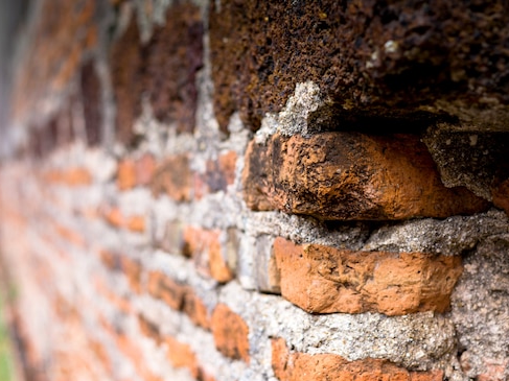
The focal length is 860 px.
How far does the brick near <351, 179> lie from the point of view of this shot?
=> Its depth is about 69.3 cm.
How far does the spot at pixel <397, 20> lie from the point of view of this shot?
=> Its depth is about 59.9 cm.
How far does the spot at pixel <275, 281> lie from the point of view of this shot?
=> Its depth is about 79.4 cm.
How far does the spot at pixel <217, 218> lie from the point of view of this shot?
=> Its depth is about 90.4 cm.
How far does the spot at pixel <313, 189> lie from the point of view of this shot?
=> Its depth is about 70.5 cm.
